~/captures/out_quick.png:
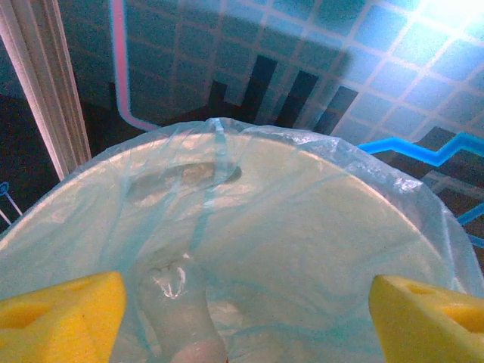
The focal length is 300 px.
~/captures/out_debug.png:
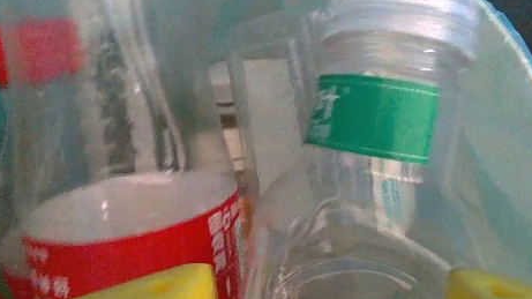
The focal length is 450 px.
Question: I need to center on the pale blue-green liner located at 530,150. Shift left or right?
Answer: Right

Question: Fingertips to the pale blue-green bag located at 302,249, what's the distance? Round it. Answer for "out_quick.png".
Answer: 17 centimeters

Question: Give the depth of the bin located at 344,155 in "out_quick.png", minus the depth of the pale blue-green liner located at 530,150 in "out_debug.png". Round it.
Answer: 7 centimeters

